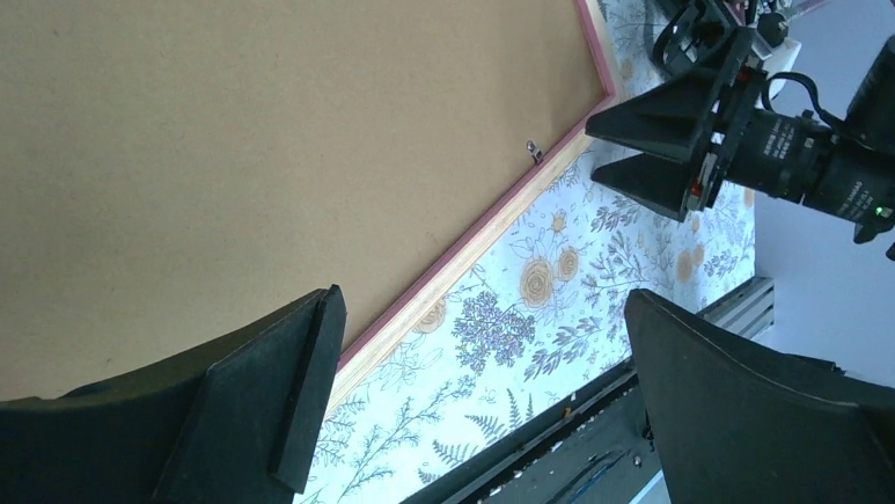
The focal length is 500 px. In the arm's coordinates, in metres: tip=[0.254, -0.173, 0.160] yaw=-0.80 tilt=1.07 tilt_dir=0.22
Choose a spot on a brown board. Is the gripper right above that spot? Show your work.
Brown board: at (274, 107)
Going straight down, the gripper lands at: (292, 262)
Error right in the image: about -0.010 m
Error up in the image: about 0.076 m
Image right, in the arm's axes = (cos(yaw), sin(yaw)) = (cos(-0.80), sin(-0.80)) = (0.697, -0.717)
Image up, in the arm's axes = (-sin(yaw), cos(yaw)) = (0.717, 0.697)
Move = error right * image right + error up * image up = -0.010 * (0.697, -0.717) + 0.076 * (0.717, 0.697) = (0.048, 0.060) m
Target = tip + move = (0.254, -0.173) + (0.048, 0.060) = (0.302, -0.113) m
Length of the move = sqrt(0.048^2 + 0.060^2) = 0.077 m
Lined up (within 0.02 m)? 0.077 >= 0.02, so no
